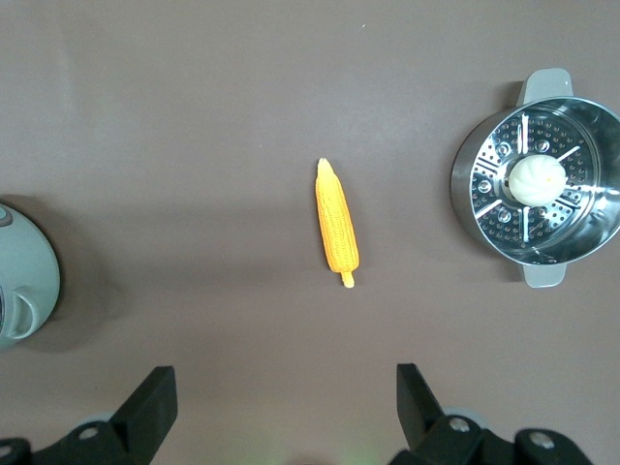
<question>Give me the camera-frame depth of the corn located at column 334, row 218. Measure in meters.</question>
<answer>Roughly 0.569 m.</answer>
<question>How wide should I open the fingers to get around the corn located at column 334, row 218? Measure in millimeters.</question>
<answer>Roughly 47 mm.</answer>
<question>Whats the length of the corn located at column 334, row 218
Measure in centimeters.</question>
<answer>Roughly 21.1 cm.</answer>
